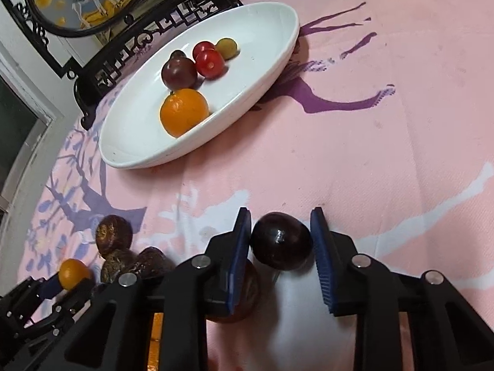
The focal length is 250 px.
Prompt: The sideways-lying plum less wide than 40mm? True or false?
Response: True.

